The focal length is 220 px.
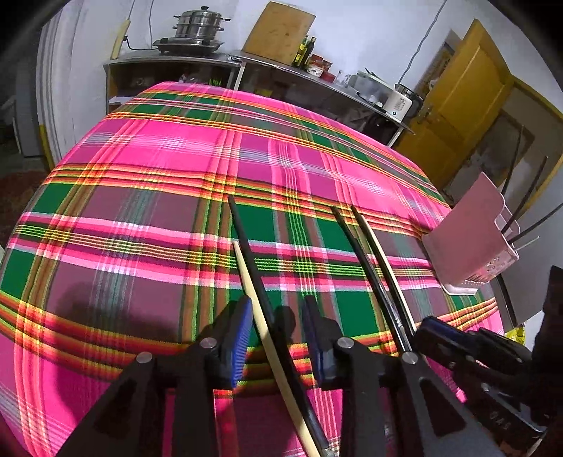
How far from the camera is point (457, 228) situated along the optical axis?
21.1 cm

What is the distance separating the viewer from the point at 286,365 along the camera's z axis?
11.5 centimetres

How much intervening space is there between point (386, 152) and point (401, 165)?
5.1 cm

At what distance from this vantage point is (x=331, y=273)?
17.0 cm

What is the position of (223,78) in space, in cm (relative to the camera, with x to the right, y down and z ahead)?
(-28.1, -84.2, 82.1)

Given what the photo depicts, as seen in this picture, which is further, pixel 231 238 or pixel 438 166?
pixel 438 166

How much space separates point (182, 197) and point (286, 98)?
4.589 ft

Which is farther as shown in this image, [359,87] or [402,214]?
[359,87]

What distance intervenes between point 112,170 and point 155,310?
141mm

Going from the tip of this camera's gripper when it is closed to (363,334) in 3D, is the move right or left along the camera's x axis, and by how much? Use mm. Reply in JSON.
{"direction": "right", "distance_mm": 65}

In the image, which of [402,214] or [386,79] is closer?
[402,214]

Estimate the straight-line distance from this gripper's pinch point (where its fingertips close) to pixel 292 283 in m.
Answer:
0.026

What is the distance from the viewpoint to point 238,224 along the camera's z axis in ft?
0.540

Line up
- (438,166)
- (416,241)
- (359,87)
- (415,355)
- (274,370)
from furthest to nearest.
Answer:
1. (438,166)
2. (359,87)
3. (416,241)
4. (274,370)
5. (415,355)

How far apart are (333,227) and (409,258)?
0.354 ft

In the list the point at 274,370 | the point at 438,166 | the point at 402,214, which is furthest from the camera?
the point at 438,166

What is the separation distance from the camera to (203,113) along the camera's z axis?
10.32 inches

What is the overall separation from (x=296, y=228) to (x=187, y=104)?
0.916ft

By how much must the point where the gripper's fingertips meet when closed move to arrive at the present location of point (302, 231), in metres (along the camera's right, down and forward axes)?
(0.021, -0.047, 0.055)

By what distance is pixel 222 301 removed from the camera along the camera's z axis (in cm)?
12.7

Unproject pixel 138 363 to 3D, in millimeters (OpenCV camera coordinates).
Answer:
(-53, 44, 60)

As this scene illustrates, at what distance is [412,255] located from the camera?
0.228 metres

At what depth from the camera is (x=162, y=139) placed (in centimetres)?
19.4

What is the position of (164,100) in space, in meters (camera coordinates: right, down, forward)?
(-0.192, -0.244, 0.262)

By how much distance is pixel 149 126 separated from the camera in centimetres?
20.2

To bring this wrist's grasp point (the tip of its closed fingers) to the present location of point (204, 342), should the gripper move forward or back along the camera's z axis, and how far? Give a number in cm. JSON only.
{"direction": "back", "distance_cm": 5.2}

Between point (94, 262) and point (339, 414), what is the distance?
0.190m
